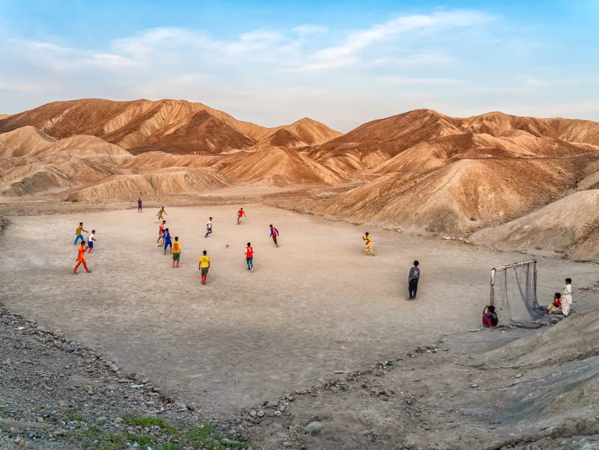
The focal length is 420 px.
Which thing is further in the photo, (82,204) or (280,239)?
(82,204)

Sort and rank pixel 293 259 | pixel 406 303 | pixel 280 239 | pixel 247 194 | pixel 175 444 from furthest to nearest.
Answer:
pixel 247 194, pixel 280 239, pixel 293 259, pixel 406 303, pixel 175 444

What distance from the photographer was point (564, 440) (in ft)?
16.8

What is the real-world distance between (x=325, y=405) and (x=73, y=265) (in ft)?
47.8

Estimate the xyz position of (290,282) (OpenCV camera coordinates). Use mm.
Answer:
(-347, 2252, 16657)

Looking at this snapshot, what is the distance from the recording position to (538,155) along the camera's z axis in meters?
77.0

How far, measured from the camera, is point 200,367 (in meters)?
9.26

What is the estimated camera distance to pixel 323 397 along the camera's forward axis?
26.3ft

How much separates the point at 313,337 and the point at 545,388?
18.7ft

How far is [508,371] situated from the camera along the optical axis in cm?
817

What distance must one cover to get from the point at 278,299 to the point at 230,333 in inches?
130

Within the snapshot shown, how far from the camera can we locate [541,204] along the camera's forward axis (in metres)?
29.5

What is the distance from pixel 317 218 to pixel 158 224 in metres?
12.6

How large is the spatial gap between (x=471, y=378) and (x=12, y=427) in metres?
7.64

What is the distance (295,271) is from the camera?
60.2ft

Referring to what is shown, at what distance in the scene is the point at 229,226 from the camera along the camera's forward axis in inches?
1197

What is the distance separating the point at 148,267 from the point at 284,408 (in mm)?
12679

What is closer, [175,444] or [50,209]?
[175,444]

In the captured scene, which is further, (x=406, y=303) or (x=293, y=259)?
(x=293, y=259)

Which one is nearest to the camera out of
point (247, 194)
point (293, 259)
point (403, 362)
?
point (403, 362)

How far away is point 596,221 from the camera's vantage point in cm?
2127

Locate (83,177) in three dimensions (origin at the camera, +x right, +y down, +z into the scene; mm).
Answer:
(-33852, -7392, 66626)

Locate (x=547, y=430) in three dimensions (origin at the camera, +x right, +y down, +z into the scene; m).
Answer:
(3.24, 2.67, 5.52)
